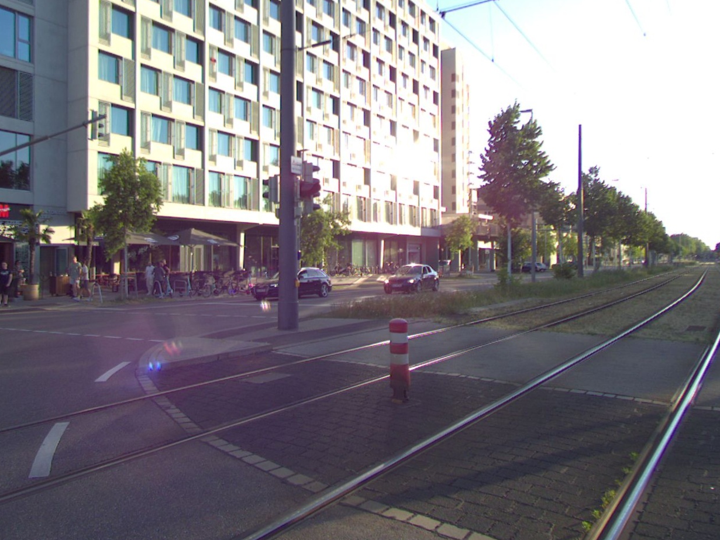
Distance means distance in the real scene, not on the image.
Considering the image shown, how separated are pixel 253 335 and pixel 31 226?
1796 cm

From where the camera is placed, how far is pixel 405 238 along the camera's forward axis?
229 feet

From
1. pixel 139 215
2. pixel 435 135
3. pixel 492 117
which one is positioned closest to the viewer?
pixel 139 215

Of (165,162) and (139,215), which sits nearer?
(139,215)

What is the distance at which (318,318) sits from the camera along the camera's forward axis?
15.3 metres

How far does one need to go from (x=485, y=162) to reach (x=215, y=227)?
22.7 meters

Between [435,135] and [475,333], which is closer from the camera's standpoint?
[475,333]

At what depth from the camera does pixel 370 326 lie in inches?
500

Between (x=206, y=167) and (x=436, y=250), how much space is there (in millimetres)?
40874

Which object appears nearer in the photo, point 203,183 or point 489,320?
point 489,320

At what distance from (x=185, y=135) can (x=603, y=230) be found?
95.8 ft

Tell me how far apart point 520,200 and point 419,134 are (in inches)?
1762

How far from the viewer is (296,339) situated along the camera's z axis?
10273mm

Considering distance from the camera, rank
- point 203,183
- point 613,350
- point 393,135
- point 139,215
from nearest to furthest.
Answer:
1. point 613,350
2. point 139,215
3. point 203,183
4. point 393,135

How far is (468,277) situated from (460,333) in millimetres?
51879

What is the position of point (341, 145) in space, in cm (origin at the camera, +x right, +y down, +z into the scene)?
(-177, -1101, 5293)

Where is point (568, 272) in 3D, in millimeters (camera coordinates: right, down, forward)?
(11493, 108, 34484)

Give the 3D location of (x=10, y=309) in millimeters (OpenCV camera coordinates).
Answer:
(-13470, 1496, 21114)

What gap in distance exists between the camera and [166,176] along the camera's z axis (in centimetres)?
3498

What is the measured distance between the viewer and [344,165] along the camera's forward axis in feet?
176

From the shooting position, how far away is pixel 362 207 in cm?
5728

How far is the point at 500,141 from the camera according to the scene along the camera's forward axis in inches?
1004

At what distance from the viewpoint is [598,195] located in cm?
4253
